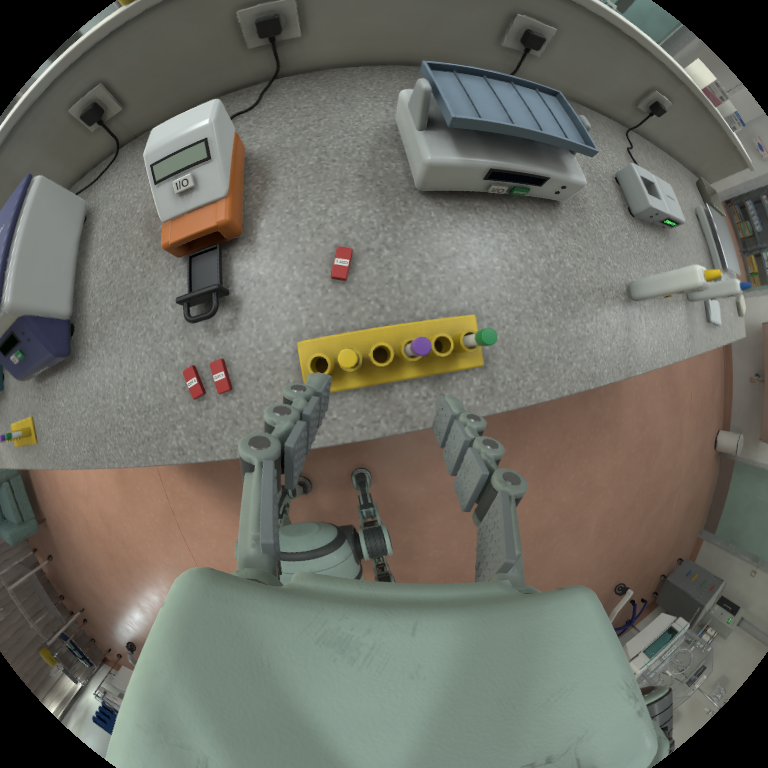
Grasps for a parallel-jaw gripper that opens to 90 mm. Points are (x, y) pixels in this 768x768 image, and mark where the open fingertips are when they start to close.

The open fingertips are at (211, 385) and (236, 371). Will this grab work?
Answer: Yes

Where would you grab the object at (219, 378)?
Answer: [[209, 381], [236, 370]]

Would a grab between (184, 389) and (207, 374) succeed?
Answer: Yes

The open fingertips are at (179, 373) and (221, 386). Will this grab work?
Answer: No

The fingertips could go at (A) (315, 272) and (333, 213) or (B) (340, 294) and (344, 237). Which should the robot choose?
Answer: B

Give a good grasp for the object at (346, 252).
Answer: [[324, 262], [360, 268]]

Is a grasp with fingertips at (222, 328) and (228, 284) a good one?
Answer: Yes

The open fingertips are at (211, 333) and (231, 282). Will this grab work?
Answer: Yes

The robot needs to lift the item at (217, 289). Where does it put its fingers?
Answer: [[181, 315], [242, 299]]

